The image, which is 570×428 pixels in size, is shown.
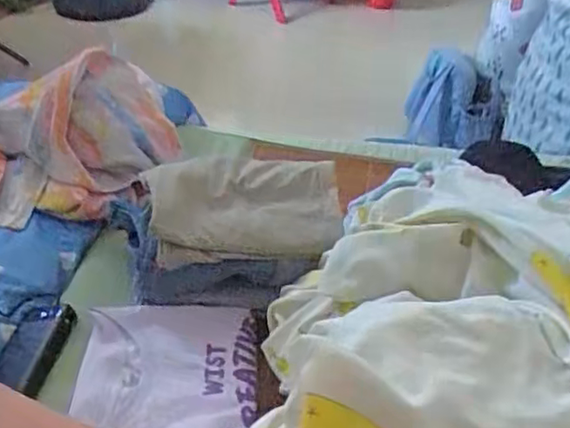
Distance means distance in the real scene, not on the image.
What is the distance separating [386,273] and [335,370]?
0.22m

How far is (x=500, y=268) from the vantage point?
23.07 inches

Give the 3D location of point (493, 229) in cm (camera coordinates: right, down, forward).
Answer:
(19.7, 1.5, 58.1)

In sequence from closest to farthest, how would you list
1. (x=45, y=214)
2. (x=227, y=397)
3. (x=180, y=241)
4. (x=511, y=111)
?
1. (x=227, y=397)
2. (x=180, y=241)
3. (x=45, y=214)
4. (x=511, y=111)

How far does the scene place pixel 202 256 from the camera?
0.77 meters

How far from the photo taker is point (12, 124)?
1.06 meters

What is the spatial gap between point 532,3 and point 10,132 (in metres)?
1.72

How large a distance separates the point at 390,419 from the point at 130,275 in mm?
512

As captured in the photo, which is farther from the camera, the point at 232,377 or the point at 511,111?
the point at 511,111

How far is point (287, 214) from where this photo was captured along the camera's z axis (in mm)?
821

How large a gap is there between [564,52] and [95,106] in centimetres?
121.7

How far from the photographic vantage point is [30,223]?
94.7cm

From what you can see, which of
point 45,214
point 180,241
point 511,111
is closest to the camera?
point 180,241

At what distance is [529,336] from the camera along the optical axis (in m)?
0.47

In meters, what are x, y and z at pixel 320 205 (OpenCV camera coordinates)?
(0.047, -0.012, 0.815)

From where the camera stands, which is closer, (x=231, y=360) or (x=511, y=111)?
(x=231, y=360)

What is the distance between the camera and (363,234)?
2.132 ft

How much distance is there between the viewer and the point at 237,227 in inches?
31.94

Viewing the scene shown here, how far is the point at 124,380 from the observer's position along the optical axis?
2.405 feet

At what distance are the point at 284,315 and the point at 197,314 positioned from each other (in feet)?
0.46

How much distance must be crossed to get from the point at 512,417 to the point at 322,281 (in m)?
0.29

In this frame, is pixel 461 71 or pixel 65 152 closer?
pixel 65 152

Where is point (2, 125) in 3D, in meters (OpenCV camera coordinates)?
(-0.497, -0.155, 1.073)
